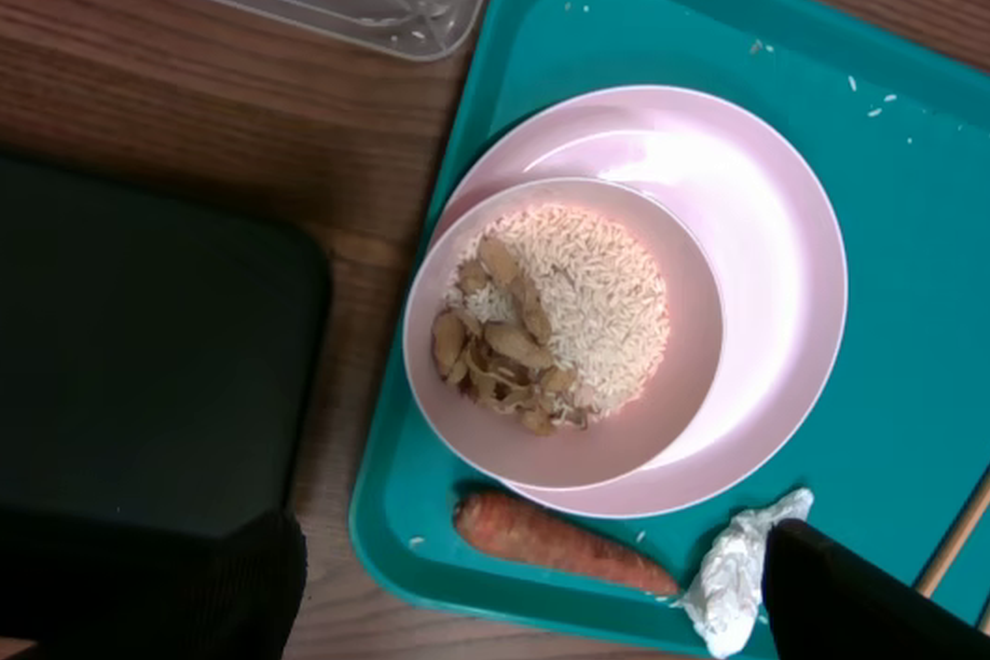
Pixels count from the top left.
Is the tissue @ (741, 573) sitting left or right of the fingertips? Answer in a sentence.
From the hand's current position, the tissue @ (741, 573) is to the right.
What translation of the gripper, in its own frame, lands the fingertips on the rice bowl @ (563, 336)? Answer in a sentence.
The fingertips will meet the rice bowl @ (563, 336) after a gripper-frame move of 0.011 metres to the right, 0.039 metres down and 0.149 metres forward.
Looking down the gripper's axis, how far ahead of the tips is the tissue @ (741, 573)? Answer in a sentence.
The fingertips would come level with the tissue @ (741, 573) after a forward move of 0.143 metres.
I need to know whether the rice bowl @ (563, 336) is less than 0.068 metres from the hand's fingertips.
No
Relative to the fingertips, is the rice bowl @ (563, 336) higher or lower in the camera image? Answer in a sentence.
In the camera image, the rice bowl @ (563, 336) appears higher than the fingertips.
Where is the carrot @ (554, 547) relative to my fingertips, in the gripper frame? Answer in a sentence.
The hand-frame displacement from the fingertips to the carrot @ (554, 547) is 0.009 metres to the right, 0.138 metres down and 0.132 metres forward.
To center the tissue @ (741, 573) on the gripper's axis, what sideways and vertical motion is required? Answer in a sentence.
The alignment correction needed for the tissue @ (741, 573) in the gripper frame is 0.101 metres to the right and 0.166 metres down.
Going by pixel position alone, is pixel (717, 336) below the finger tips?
No.
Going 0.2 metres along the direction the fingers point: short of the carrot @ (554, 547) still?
No
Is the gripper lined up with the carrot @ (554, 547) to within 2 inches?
No
